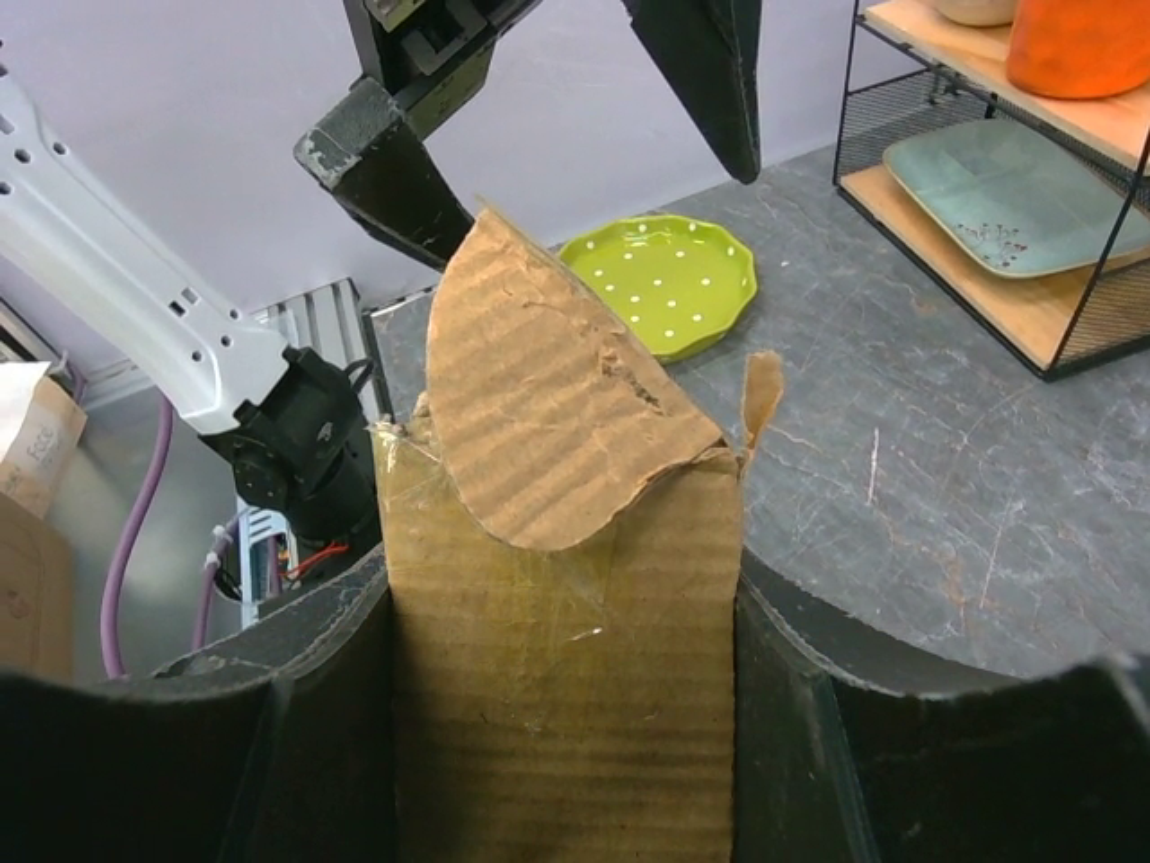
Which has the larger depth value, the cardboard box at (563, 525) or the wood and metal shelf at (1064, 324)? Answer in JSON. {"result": "wood and metal shelf"}
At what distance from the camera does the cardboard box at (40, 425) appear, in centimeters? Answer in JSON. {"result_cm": 59.2}
